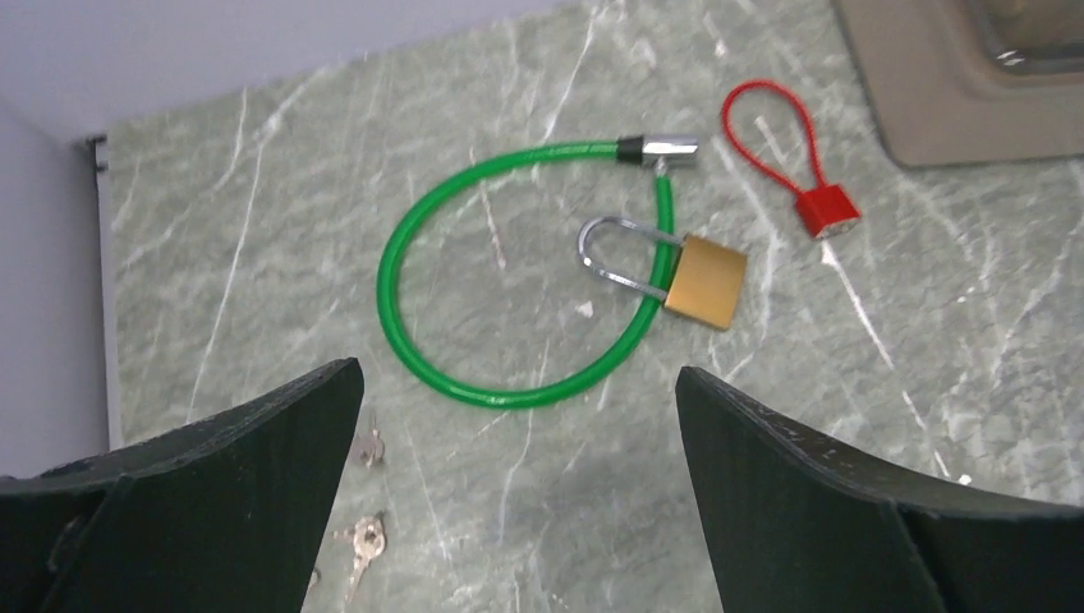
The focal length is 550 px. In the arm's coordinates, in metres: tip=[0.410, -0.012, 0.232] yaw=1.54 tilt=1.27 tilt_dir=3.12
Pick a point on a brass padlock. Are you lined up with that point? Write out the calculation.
Brass padlock: at (710, 268)
Where the gripper would land, going straight down: (546, 463)
Offset right in the picture ≈ 0.110 m
Offset up in the picture ≈ 0.123 m
Picture right, in the arm's axes = (cos(yaw), sin(yaw)) = (cos(1.54), sin(1.54)) = (0.031, 1.000)
Picture up, in the arm's axes = (-sin(yaw), cos(yaw)) = (-1.000, 0.031)
Move = offset right × picture right + offset up × picture up = 0.110 × (0.031, 1.000) + 0.123 × (-1.000, 0.031) = (-0.120, 0.114) m
Goal = tip + move = (0.410, -0.012) + (-0.120, 0.114) = (0.290, 0.102) m
Distance to move = √((-0.120)² + 0.114²) = 0.166 m
Lined up (within 0.02 m)? 0.166 ≥ 0.02, so no
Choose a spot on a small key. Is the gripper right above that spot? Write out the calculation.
Small key: at (363, 535)
Where the gripper would land, going straight down: (546, 463)
Offset right in the picture ≈ -0.114 m
Offset up in the picture ≈ -0.045 m
Picture right, in the arm's axes = (cos(yaw), sin(yaw)) = (cos(1.54), sin(1.54)) = (0.031, 1.000)
Picture up, in the arm's axes = (-sin(yaw), cos(yaw)) = (-1.000, 0.031)
Move = offset right × picture right + offset up × picture up = -0.114 × (0.031, 1.000) + (-0.045) × (-1.000, 0.031) = (0.041, -0.115) m
Goal = tip + move = (0.410, -0.012) + (0.041, -0.115) = (0.451, -0.127) m
Distance to move = √(0.041² + (-0.115)²) = 0.122 m
Lined up (within 0.02 m)? 0.122 ≥ 0.02, so no
